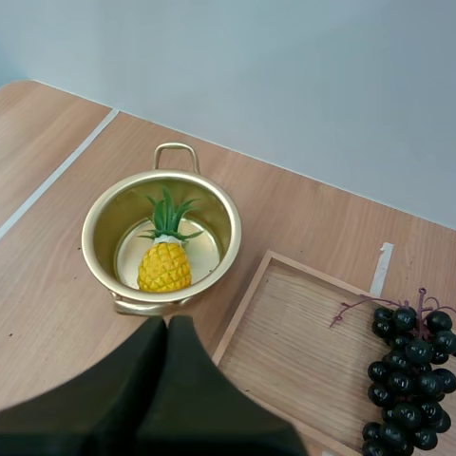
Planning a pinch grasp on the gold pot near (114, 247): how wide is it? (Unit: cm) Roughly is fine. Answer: ~16 cm
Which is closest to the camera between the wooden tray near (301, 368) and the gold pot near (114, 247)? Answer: the wooden tray
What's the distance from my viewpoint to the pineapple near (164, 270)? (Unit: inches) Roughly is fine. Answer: ~15 in
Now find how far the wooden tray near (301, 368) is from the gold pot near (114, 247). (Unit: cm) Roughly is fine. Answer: ~25 cm
